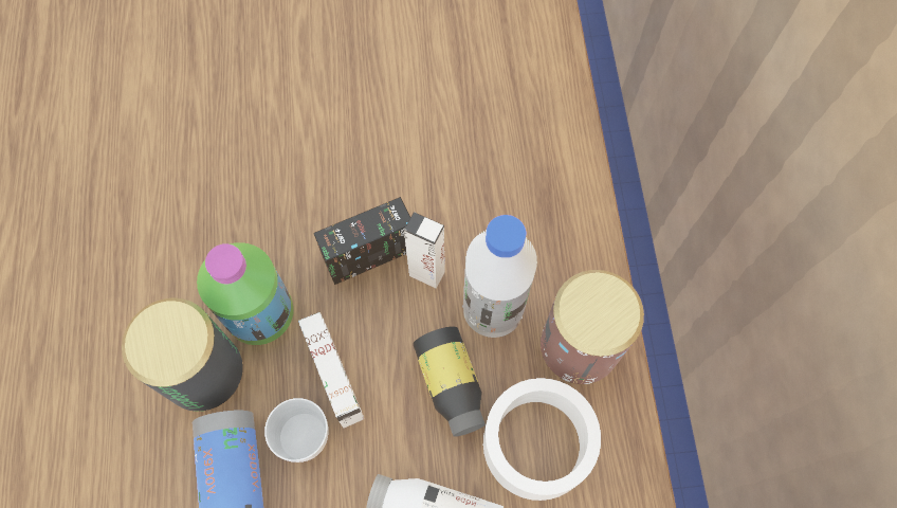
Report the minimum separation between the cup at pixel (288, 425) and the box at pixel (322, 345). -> approximately 0.9 centimeters
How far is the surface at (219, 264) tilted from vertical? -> approximately 90°
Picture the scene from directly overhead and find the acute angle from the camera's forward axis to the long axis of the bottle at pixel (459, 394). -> approximately 20°
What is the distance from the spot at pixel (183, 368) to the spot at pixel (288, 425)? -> approximately 12.8 centimeters
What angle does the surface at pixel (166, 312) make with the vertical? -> approximately 90°
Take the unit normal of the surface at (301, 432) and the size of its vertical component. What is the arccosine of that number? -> approximately 0°
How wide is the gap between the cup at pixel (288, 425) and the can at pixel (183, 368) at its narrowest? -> approximately 4.9 centimeters
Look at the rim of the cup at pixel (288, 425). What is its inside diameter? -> approximately 5.1 centimeters
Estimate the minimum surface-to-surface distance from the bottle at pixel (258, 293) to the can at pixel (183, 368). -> approximately 0.5 centimeters
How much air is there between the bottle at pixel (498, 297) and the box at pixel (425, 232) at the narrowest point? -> approximately 2.9 centimeters
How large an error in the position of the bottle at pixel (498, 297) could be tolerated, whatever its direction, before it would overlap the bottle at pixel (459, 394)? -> approximately 1.5 centimeters
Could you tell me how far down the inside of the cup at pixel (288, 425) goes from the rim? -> approximately 3.7 centimeters
